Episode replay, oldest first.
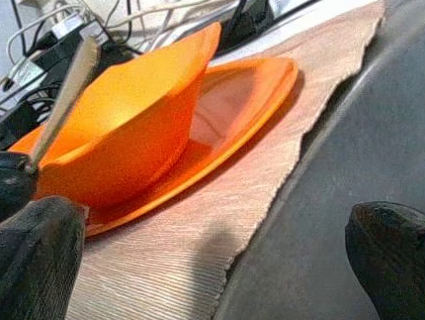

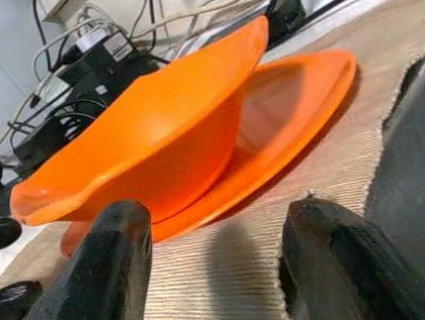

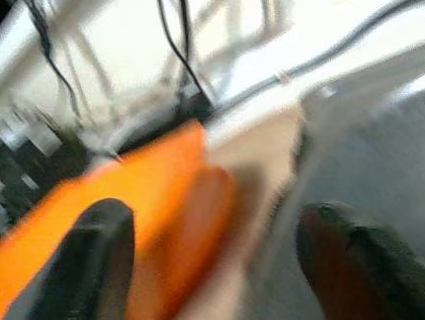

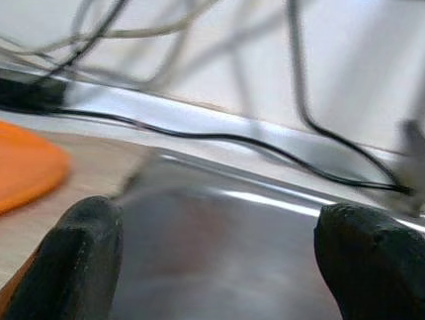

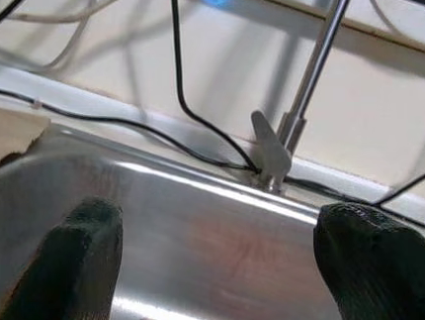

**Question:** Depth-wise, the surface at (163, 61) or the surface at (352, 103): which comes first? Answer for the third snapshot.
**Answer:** the surface at (352, 103)

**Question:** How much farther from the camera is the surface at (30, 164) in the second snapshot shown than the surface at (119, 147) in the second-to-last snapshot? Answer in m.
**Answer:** 0.151 m

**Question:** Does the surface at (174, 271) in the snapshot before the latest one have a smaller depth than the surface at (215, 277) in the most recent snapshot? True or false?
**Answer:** true

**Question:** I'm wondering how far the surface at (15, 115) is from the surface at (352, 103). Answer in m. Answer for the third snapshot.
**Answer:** 0.614 m

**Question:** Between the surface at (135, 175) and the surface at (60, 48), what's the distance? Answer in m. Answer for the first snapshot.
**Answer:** 0.454 m

